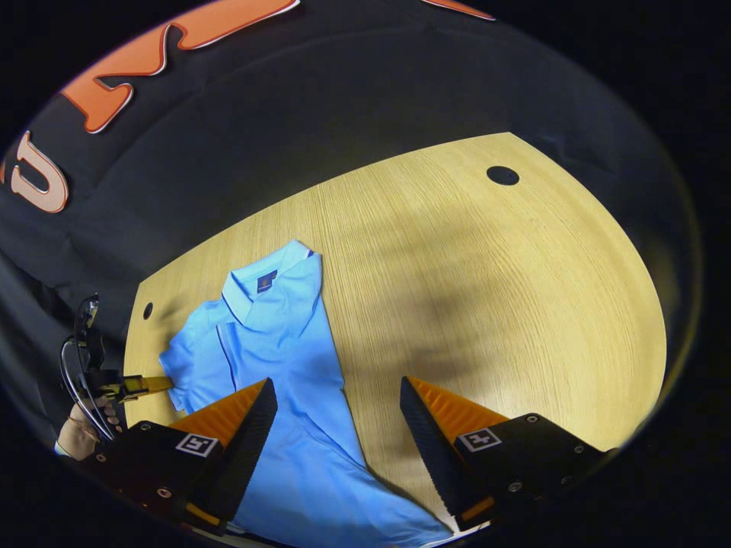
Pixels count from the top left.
Say whether the shirt at [292, 365] is located less than 40 cm from the camera that shot this.
Answer: yes
Taking depth into account, what's the distance between the shirt at [292, 365] and point [256, 112] (centimeters)? No need to be exact. Number only.
Answer: 40
Which is farther from the spot the photo was taken from, point [194, 371] or point [505, 374]?
Answer: point [194, 371]
Work out how far point [407, 259] is from the camera's viewpoint. I need it in centimeters. No need to be exact. Number only.
Answer: 30
please estimate depth for point [368, 147]
I need it in centimeters. No need to be exact. Number only.
Answer: 39
Please report the distance between the lens and point [473, 200]. I need it in centimeters. No need to be exact. Number only.
Answer: 31
Distance from point [473, 200] to point [505, 374] (centimeters)? No need to be exact. Number only.
Answer: 26
